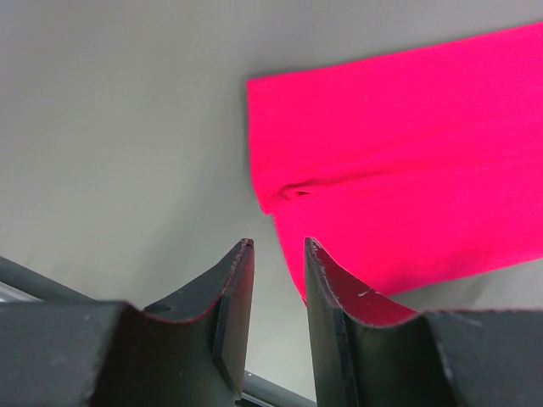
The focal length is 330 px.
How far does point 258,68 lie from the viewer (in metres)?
0.262

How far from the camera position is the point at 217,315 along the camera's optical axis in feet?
0.235

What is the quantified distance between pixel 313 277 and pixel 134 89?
231mm

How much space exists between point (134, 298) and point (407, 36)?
0.325 meters

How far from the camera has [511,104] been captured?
27.3 centimetres

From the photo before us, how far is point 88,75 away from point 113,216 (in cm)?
11.6

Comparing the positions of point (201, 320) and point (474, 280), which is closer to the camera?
point (201, 320)

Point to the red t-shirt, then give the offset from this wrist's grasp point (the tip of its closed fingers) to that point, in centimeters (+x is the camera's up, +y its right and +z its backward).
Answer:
[407, 170], offset (4.8, 11.1, -13.2)

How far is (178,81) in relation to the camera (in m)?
0.262

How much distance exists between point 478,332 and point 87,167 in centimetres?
30.3

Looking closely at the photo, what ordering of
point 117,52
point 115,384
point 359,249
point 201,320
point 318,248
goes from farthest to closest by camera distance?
point 359,249 → point 117,52 → point 318,248 → point 201,320 → point 115,384

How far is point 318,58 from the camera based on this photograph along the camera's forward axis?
26.3 cm

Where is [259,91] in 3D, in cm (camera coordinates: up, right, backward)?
(8.7, -1.3, -25.6)

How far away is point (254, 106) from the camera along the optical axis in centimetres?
26.0

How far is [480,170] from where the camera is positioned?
288mm

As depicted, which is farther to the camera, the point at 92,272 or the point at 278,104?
the point at 92,272

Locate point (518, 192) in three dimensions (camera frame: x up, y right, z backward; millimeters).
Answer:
(10, 219, -295)

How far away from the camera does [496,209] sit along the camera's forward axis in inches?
11.70
